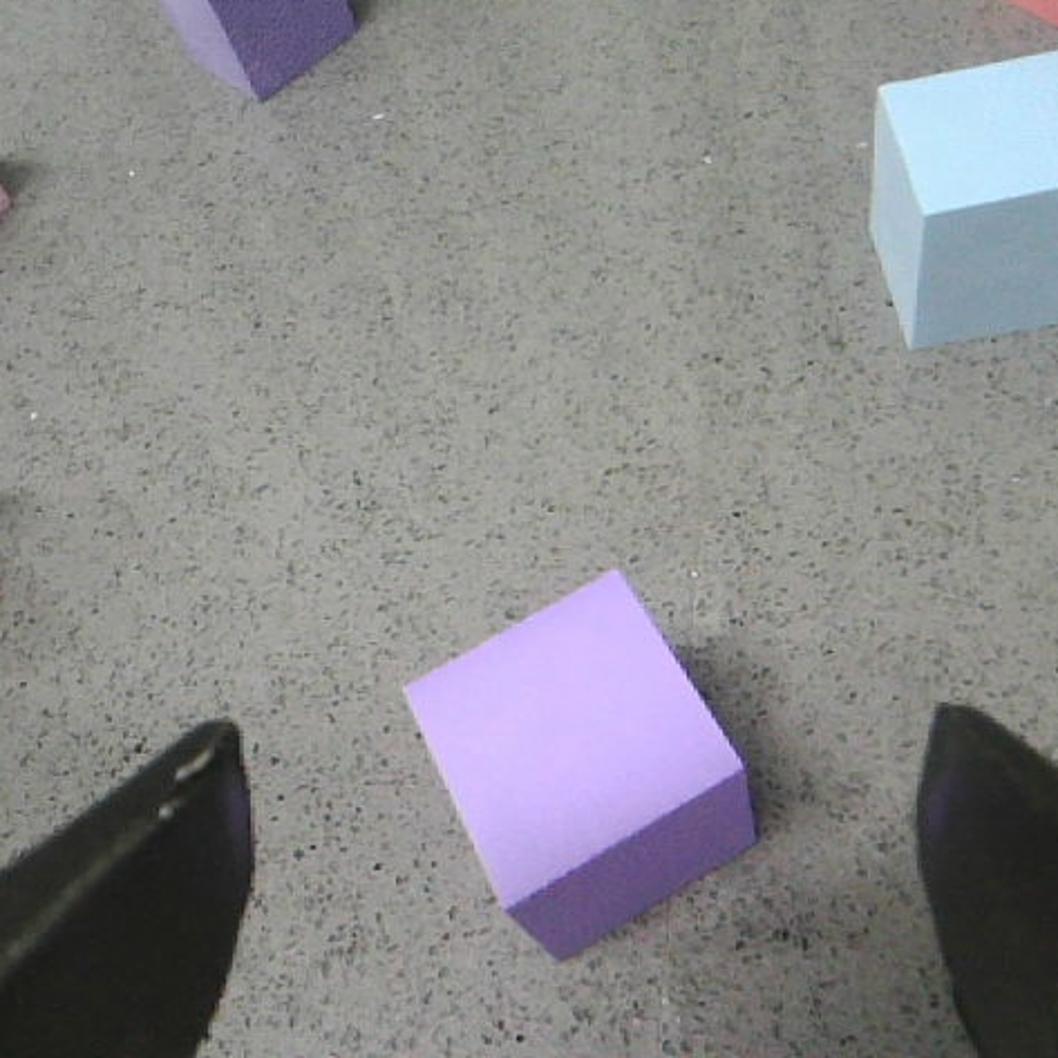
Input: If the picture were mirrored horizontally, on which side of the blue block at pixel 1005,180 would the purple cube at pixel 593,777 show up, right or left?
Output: right
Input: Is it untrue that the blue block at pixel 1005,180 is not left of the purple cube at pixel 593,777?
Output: no
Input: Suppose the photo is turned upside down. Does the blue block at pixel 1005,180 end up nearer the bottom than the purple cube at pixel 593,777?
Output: yes
